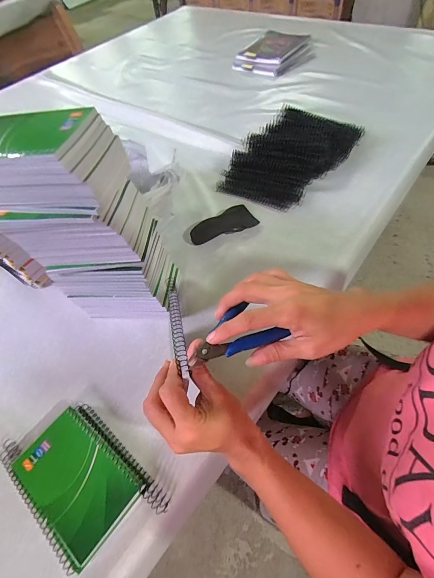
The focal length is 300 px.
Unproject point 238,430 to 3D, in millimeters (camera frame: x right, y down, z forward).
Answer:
(20, 133, 279)

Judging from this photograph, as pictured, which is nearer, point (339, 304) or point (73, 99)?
point (339, 304)

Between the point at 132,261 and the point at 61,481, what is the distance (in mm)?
249

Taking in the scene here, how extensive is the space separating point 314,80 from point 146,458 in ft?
3.044

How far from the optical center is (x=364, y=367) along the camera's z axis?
1.625ft

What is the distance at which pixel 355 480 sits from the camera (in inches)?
15.11

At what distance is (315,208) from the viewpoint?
1.739ft

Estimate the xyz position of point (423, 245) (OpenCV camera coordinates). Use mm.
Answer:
(980, -205, 1404)

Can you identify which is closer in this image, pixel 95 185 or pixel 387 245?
pixel 95 185

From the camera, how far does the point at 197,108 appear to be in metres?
0.807

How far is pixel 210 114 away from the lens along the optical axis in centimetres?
80.3

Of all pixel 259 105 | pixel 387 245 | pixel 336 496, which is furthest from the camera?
pixel 387 245

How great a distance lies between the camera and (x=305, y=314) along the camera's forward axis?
26.0 centimetres

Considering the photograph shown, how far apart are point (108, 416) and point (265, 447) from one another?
19.8 cm

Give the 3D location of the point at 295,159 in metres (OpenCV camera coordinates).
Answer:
(0.143, -0.237, 0.542)

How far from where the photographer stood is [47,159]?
24.3 centimetres

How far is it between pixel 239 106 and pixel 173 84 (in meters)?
0.228

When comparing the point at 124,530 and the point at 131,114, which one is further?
the point at 131,114

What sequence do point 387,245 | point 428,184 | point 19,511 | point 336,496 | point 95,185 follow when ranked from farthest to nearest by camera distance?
point 428,184 → point 387,245 → point 336,496 → point 19,511 → point 95,185

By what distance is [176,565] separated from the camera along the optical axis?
0.857m

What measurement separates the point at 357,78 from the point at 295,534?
953mm

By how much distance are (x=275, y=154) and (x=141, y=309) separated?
0.382 metres

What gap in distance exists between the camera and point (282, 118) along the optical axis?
0.614 m
